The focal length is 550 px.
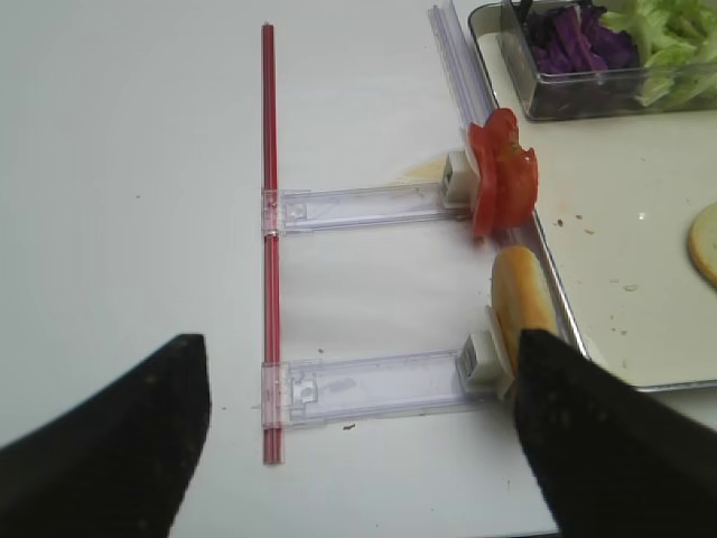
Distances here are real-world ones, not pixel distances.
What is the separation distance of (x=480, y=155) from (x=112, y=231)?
26.6 cm

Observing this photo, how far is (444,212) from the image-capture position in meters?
0.406

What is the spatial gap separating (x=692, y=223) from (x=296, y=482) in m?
0.315

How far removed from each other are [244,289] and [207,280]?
0.089ft

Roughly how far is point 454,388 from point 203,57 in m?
0.368

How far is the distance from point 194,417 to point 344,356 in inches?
9.45

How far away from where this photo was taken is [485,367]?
300 mm

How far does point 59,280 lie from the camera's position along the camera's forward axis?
14.87 inches

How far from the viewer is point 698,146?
43.7 centimetres

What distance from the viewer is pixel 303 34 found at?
52.2cm

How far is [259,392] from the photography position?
13.14 inches

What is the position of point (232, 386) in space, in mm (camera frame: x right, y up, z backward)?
(-78, -87, -336)

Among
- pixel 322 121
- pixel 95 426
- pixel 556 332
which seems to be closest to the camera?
pixel 95 426

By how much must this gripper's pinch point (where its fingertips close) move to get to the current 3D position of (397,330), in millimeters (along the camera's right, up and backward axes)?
(23, -29, -234)

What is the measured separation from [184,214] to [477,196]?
21.3 centimetres

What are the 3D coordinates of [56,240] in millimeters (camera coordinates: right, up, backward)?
(-217, 2, -396)

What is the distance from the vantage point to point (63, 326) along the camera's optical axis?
1.178 ft

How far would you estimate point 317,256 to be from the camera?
1.269 ft

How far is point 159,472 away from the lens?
0.094 metres

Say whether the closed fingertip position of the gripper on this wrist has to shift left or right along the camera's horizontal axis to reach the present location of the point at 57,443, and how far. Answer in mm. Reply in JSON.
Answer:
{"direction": "left", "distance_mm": 42}

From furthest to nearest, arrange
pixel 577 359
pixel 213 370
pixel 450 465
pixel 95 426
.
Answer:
1. pixel 213 370
2. pixel 450 465
3. pixel 577 359
4. pixel 95 426

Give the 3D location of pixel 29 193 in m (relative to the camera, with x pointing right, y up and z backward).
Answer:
(-0.250, 0.037, -0.420)

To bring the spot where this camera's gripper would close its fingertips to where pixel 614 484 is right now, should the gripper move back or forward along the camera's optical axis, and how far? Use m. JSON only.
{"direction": "back", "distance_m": 0.041}

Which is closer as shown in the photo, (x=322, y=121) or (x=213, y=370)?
(x=213, y=370)

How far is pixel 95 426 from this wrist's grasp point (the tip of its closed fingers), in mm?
57

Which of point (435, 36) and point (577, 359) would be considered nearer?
point (577, 359)

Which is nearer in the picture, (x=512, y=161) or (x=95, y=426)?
(x=95, y=426)
